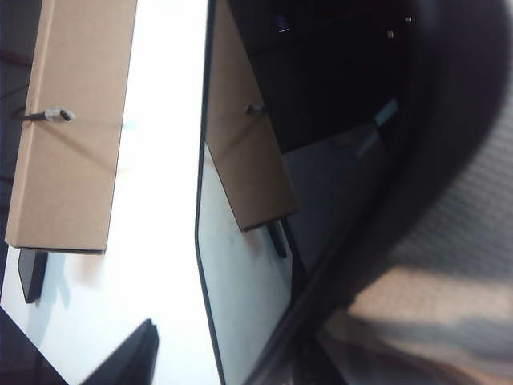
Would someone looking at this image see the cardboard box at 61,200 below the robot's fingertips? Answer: no
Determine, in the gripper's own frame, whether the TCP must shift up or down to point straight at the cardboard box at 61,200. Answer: down
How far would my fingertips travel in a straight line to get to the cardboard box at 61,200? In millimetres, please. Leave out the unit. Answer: 252
